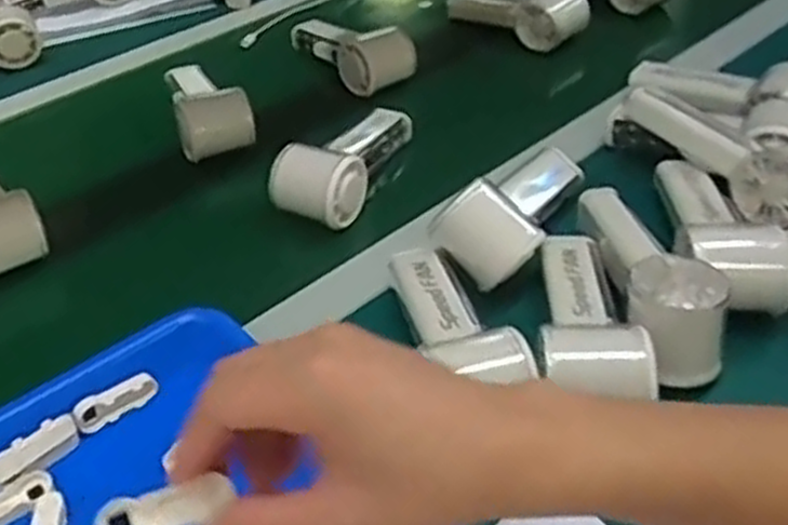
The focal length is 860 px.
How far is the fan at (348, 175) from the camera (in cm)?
70.1
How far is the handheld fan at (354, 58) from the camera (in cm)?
86.9
